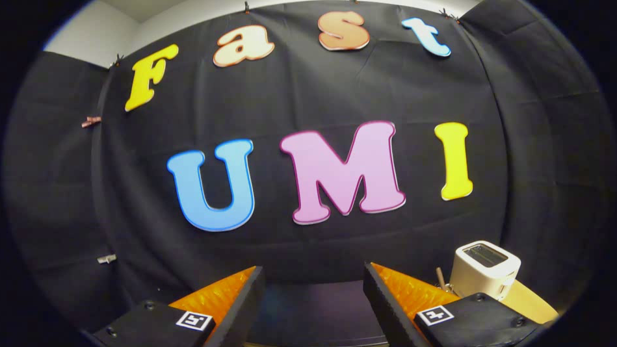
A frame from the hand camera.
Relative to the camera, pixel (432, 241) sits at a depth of 600 mm.
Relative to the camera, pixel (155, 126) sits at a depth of 612 mm.
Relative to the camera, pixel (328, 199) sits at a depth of 614 mm.
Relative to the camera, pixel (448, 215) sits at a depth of 601 mm.
